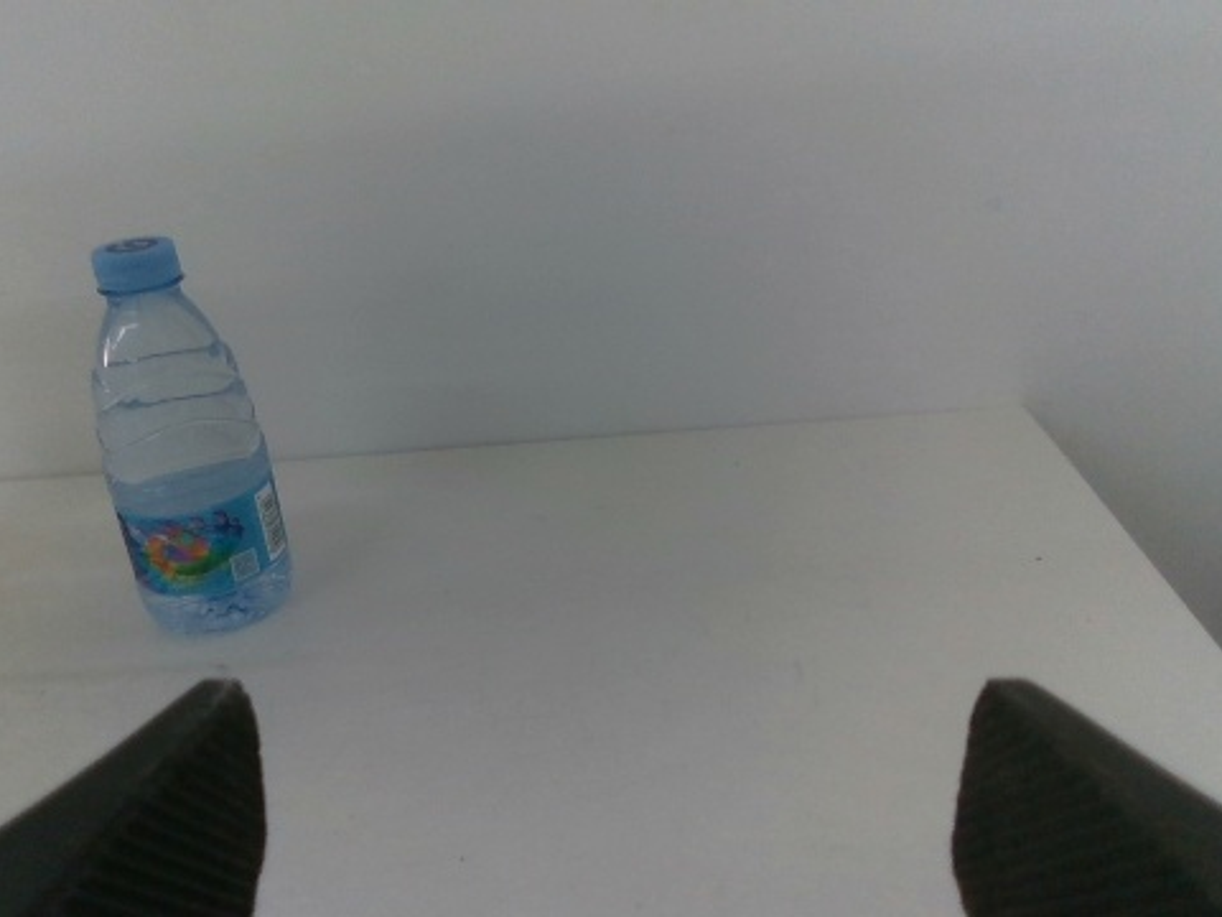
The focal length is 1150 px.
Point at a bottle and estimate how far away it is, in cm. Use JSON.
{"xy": [179, 431], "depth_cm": 47.3}
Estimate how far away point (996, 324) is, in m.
0.623
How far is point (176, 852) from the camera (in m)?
0.096
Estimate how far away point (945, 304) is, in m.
0.619
